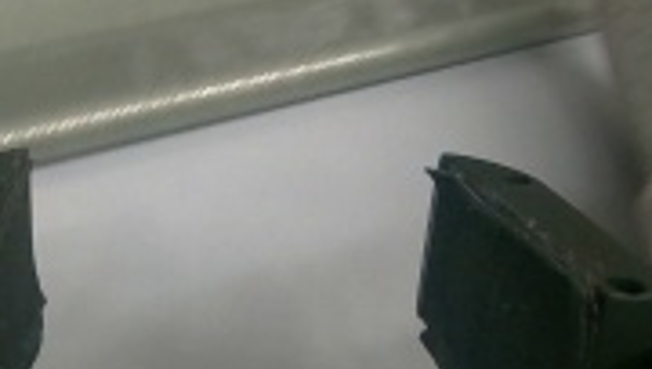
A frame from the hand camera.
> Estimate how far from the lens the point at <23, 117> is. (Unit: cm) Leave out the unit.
14.9
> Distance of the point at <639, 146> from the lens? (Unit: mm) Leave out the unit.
166
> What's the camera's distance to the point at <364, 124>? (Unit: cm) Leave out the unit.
17.5
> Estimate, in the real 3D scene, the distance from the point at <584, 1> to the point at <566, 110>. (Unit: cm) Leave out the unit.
3.6
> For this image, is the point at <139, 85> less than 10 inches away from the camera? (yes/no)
Yes
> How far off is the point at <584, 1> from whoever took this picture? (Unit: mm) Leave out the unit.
211
